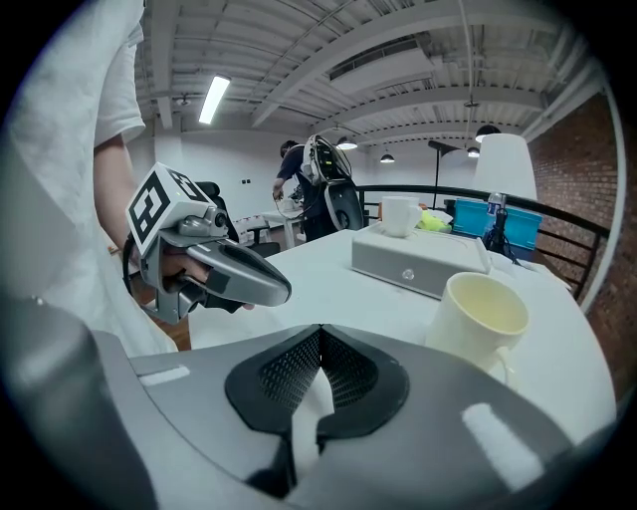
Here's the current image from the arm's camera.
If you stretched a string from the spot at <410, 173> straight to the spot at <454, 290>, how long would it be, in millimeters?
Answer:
5792 millimeters
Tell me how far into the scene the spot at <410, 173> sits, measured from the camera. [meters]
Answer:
4.321 meters
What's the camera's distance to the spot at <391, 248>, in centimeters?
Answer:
24.5 centimeters
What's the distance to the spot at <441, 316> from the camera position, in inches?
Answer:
4.5 inches
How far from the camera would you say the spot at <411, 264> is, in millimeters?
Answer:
223 millimeters
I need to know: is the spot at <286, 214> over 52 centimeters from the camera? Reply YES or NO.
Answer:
YES
